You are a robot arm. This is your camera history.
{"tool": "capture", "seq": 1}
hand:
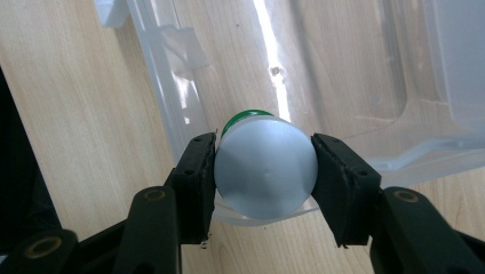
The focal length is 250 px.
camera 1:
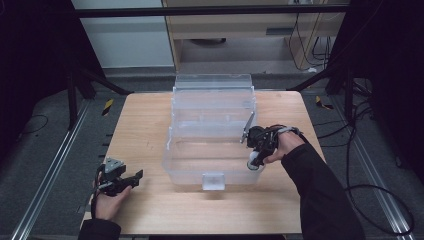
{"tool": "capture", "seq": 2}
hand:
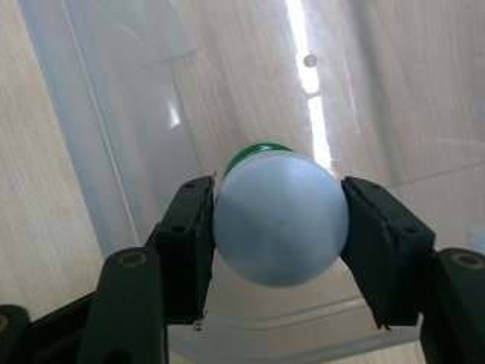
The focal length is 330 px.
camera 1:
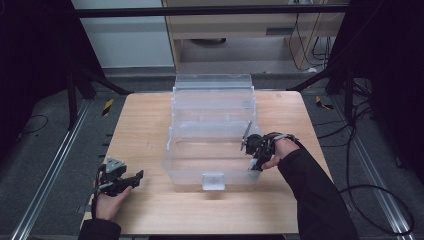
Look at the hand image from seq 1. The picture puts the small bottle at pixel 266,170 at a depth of 0.089m.
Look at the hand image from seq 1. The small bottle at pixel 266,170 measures 0.038m across.
